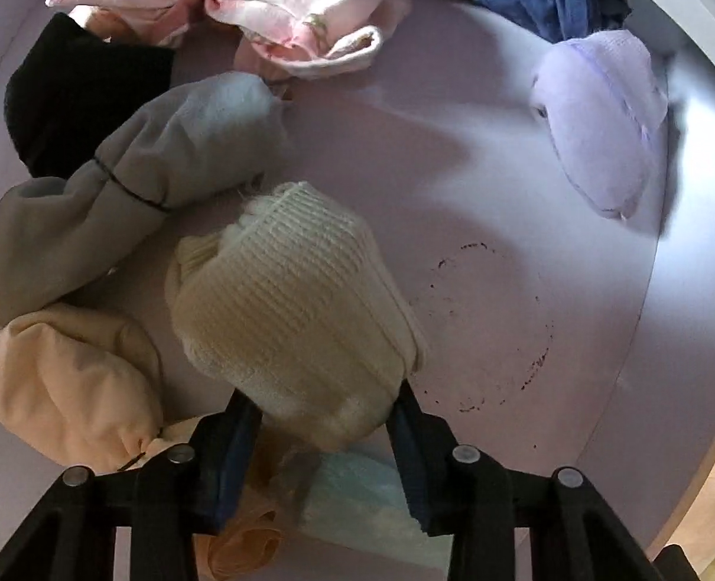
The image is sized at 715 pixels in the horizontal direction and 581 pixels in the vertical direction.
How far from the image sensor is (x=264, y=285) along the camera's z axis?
3.14 inches

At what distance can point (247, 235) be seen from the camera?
3.21 inches

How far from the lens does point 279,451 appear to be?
106 millimetres

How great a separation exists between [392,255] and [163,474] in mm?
108

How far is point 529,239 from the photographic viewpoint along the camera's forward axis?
0.142 meters

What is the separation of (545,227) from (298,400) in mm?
125

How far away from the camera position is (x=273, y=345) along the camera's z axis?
8.1 centimetres

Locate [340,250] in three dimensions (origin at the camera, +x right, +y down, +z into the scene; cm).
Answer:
(-0.4, -0.9, 8.3)

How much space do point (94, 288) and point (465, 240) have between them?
16.4 centimetres

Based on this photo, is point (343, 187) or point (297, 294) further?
point (343, 187)

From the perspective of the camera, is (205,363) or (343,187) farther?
(343,187)

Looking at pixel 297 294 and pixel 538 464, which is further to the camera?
pixel 538 464

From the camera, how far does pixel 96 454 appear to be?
10.2 centimetres

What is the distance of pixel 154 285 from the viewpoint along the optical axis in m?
0.136

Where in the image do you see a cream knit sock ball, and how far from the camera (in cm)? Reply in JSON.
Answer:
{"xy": [288, 313], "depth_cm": 8.1}

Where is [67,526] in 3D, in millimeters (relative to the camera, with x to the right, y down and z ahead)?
(-53, 46, 40)

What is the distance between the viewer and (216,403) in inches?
5.25

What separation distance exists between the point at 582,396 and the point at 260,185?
0.560ft
